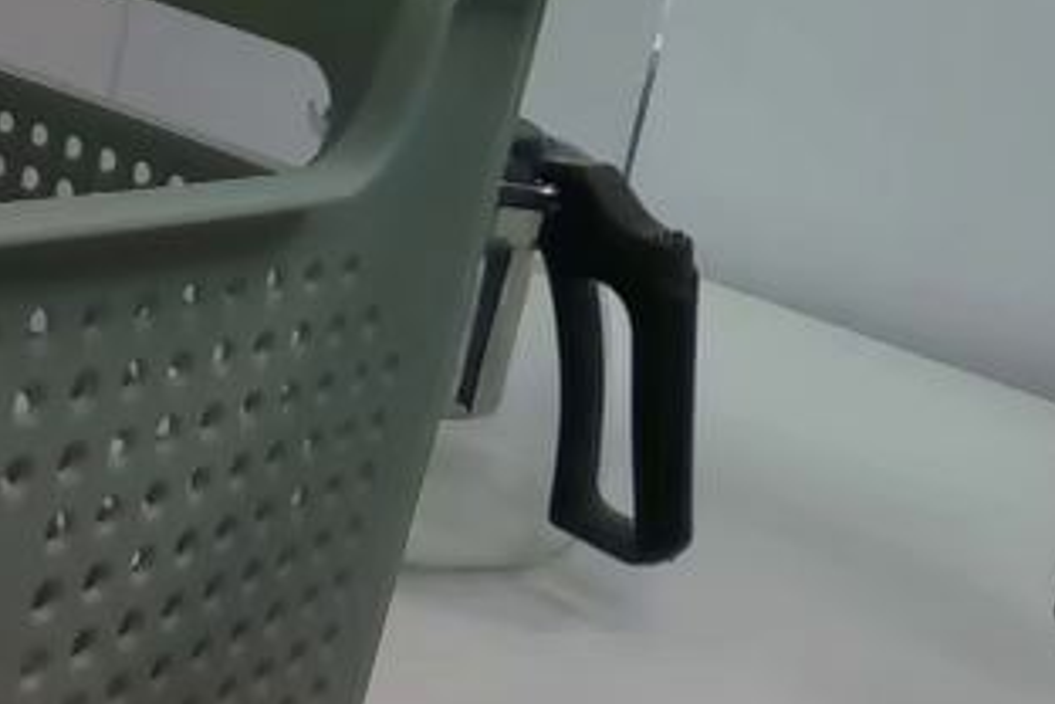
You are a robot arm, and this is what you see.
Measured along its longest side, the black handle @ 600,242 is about 109 millimetres.
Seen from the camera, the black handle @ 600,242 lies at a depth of 558 millimetres.
